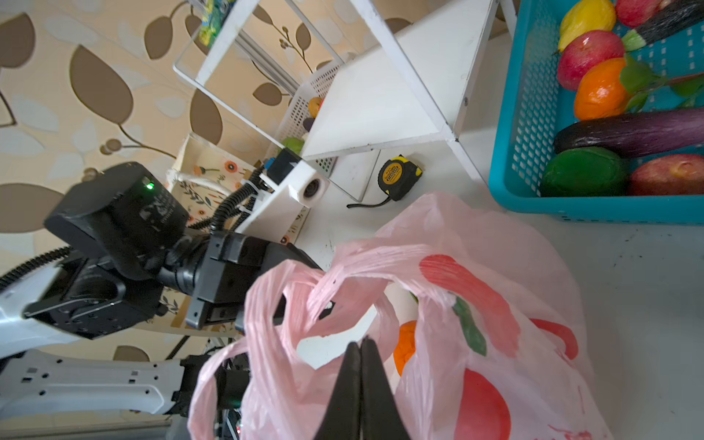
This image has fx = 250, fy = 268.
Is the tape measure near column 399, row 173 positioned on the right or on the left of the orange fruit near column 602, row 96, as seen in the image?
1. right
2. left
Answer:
2.
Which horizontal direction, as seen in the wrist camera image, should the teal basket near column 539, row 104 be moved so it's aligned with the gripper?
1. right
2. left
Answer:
2.
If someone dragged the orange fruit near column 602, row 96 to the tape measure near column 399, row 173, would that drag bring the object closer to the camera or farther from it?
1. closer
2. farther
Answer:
2.
